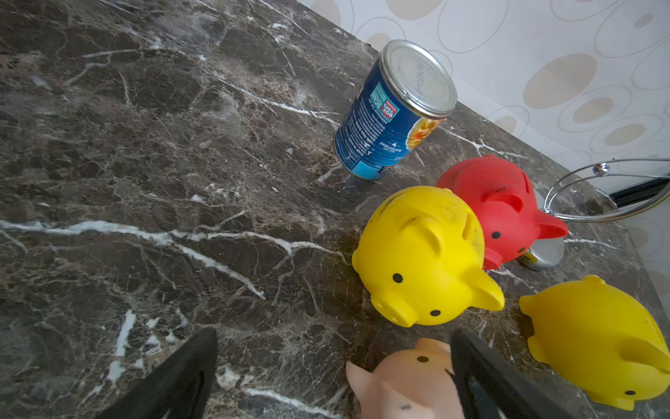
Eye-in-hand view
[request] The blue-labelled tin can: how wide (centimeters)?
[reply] 7.7 centimeters
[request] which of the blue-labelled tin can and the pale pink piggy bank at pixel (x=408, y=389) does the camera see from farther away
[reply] The blue-labelled tin can
